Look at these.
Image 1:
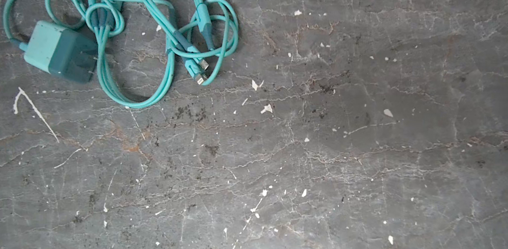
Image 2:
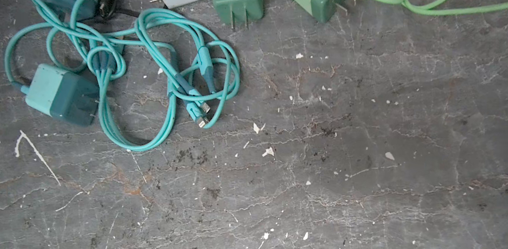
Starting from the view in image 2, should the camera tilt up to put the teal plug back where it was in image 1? No
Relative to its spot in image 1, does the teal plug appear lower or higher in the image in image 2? Lower
